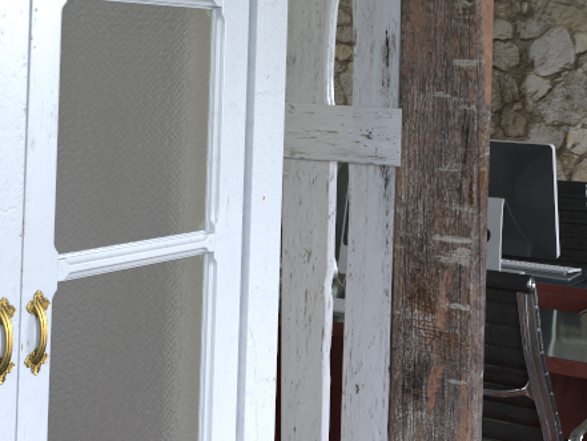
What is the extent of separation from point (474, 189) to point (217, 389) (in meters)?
0.62

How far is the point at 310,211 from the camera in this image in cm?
258

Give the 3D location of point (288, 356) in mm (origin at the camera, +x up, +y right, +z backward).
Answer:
(-291, -8, -2648)

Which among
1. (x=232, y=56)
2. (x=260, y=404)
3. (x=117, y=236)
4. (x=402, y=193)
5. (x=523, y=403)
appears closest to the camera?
(x=117, y=236)

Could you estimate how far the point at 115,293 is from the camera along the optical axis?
6.44ft

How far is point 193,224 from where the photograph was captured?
6.89 feet

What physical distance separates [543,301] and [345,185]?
31.6 inches

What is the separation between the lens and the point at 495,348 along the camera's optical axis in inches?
109

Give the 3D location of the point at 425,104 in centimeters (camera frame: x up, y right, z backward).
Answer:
(23, 27, -238)

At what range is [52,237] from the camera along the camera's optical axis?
1.82 meters

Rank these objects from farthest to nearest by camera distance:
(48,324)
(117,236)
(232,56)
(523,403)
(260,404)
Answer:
(523,403) > (260,404) > (232,56) > (117,236) > (48,324)

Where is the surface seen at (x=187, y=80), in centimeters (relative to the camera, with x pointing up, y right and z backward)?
(24, -18, -204)

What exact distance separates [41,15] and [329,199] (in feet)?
3.13

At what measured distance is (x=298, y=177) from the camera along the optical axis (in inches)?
102

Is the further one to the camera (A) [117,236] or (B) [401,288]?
(B) [401,288]

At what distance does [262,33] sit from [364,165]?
17.7 inches

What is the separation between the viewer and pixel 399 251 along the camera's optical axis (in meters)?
2.45

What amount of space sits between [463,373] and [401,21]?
0.72m

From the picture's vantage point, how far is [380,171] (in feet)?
8.09

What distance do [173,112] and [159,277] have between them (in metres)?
0.28

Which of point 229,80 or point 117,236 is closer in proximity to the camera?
point 117,236

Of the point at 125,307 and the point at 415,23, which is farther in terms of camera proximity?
the point at 415,23

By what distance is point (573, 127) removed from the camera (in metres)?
5.21
